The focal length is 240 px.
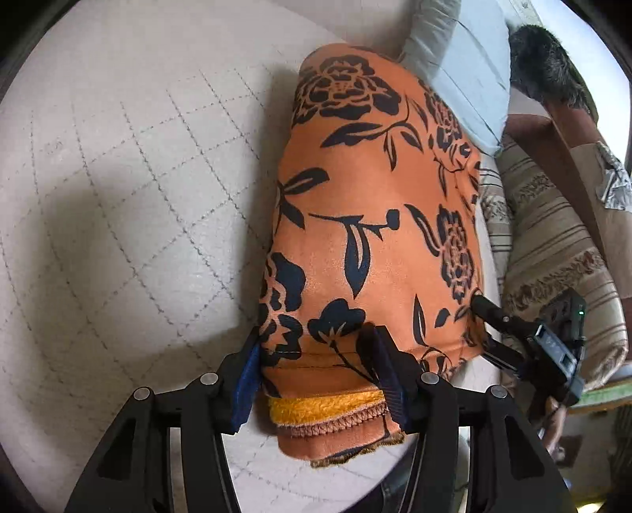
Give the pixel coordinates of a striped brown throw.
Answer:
(553, 236)

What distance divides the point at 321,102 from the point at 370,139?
38 mm

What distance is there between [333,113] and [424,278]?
109 mm

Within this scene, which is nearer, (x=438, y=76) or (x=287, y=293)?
(x=287, y=293)

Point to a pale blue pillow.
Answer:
(466,59)

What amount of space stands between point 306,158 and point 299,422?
0.402ft

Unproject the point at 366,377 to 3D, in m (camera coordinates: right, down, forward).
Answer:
(0.023, 0.051, 0.100)

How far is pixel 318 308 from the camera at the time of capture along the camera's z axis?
10.3 centimetres

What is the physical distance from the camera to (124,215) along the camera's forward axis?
0.089 metres

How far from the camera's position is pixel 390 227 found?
11.7cm

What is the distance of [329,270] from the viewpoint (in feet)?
0.342

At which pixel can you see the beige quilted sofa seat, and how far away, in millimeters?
[138,197], 94 millimeters

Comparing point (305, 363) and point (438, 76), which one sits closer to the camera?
point (305, 363)

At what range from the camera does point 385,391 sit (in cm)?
8.4

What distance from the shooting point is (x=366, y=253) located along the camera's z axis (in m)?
0.110

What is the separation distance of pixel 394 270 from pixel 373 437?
0.085 meters

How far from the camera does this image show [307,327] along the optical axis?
0.102 m

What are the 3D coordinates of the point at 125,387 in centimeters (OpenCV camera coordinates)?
(-8.9, 5.7, 7.6)

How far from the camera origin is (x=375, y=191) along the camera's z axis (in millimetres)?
113
